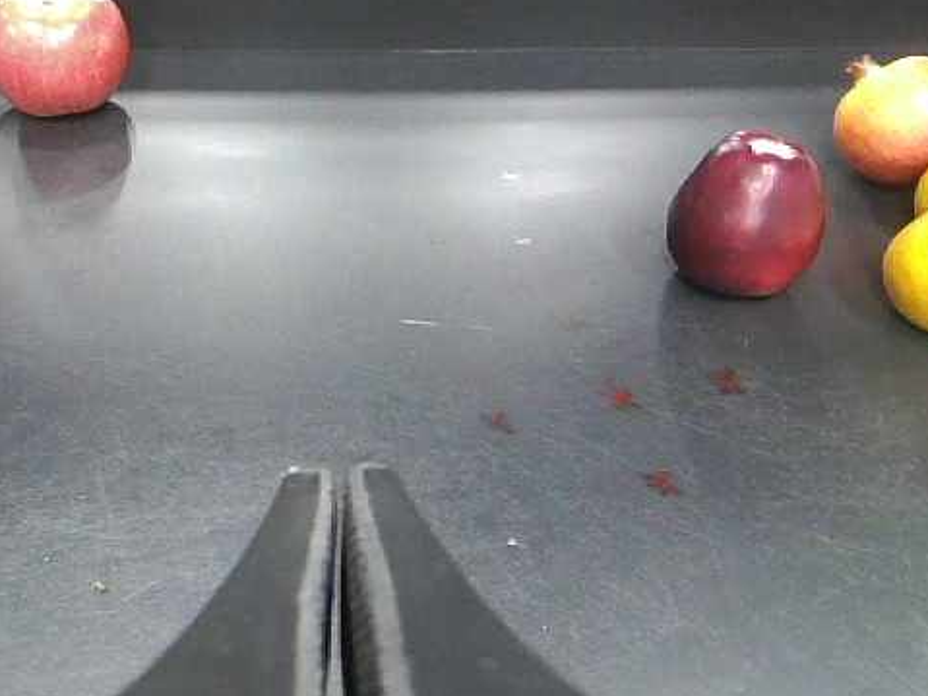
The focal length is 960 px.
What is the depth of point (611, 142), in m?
0.687
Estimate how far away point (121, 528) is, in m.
0.403
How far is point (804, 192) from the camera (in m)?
0.496
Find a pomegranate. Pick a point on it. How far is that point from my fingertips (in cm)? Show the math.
Where the fingertips would meet: pixel (336, 537), depth ≈ 12.0 cm
Pomegranate: pixel (894, 123), depth ≈ 59.0 cm
Ahead = object depth - fingertip depth = 59.0 - 12.0 = 47.0 cm
Right of the fingertips ≈ 34.0 cm
Down from the fingertips ≈ -13.6 cm
Distance = √(ahead² + right² + down²) = √(47.0² + 34.0² + (-13.6)²) = 59.6 cm
